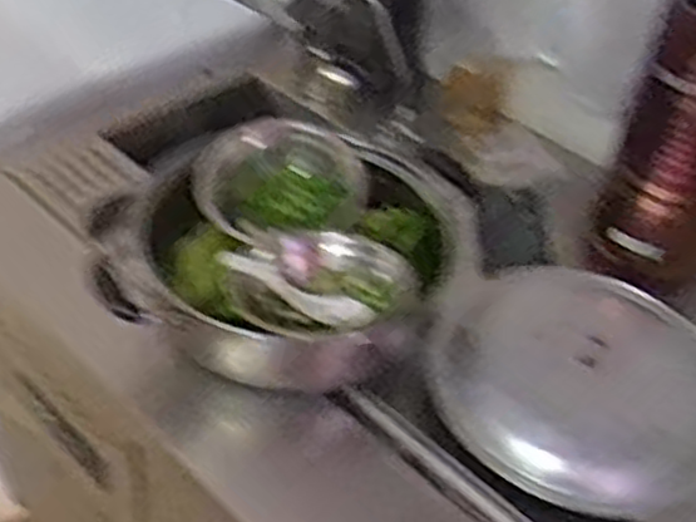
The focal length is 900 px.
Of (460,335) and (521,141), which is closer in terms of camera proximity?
(460,335)

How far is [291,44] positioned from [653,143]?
0.638 m

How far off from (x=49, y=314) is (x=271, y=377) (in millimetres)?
311

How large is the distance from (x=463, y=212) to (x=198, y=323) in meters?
0.392

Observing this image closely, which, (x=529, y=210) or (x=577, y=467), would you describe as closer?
(x=577, y=467)

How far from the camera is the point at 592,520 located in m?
0.801

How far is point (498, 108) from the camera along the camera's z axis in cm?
124.2

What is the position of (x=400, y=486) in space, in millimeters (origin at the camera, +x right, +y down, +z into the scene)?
(47, 204, 822)

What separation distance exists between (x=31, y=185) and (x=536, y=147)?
67.2cm

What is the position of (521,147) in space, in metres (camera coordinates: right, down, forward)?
(0.238, -0.156, 1.263)

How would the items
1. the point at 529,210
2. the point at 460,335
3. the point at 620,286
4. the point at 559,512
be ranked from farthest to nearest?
the point at 529,210 → the point at 620,286 → the point at 460,335 → the point at 559,512

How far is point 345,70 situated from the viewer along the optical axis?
1.258 metres

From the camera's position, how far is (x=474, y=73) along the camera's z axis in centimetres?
119.7

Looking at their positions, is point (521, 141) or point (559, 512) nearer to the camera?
point (559, 512)

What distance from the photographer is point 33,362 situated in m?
1.082

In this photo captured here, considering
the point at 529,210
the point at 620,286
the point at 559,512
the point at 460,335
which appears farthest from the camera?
the point at 529,210

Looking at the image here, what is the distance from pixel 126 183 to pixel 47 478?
421 millimetres

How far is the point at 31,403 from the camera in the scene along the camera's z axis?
112.1 cm

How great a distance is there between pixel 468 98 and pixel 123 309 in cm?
63.9

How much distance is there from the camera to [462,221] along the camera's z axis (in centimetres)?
104.0

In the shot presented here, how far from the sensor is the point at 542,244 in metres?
1.160

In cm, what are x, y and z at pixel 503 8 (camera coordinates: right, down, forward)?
(20.0, -32.6, 118.1)

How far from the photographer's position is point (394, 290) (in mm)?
899
